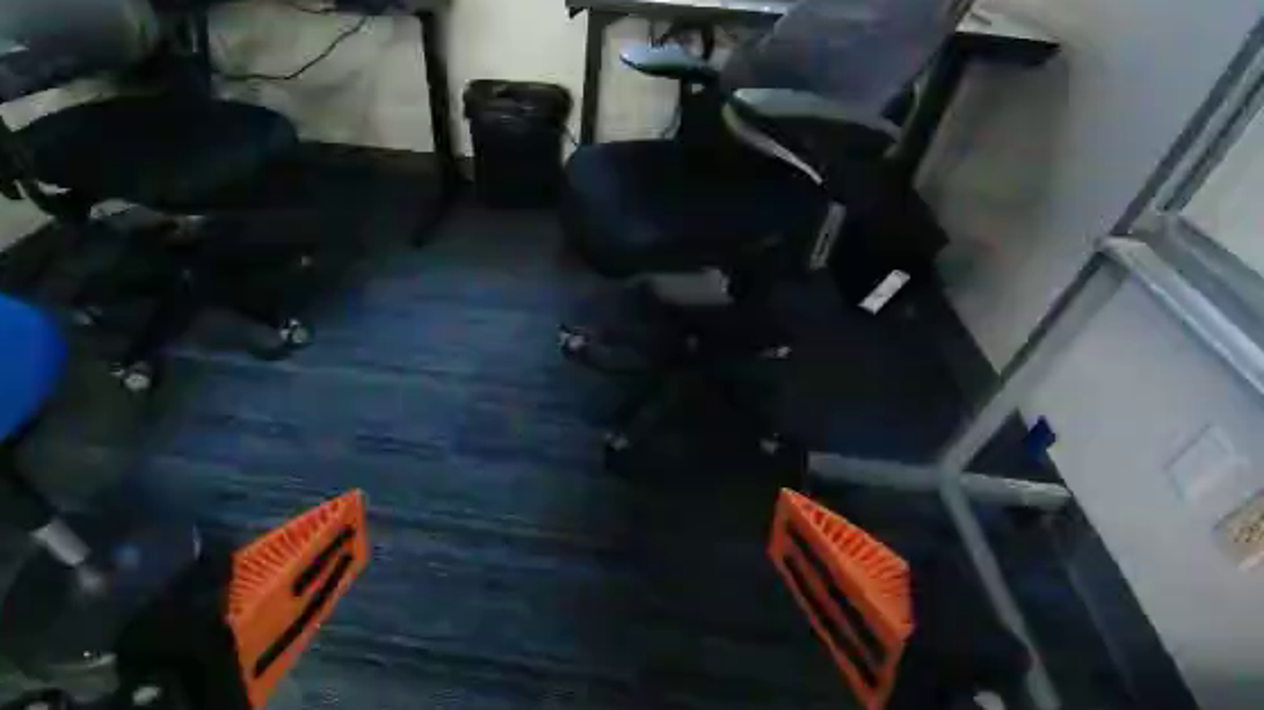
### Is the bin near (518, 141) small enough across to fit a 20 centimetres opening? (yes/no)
No.

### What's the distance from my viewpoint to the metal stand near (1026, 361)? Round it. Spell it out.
Ninety centimetres.

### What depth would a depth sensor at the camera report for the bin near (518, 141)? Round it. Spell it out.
One hundred ninety-three centimetres.

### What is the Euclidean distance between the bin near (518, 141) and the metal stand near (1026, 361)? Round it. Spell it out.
One hundred sixty-one centimetres.

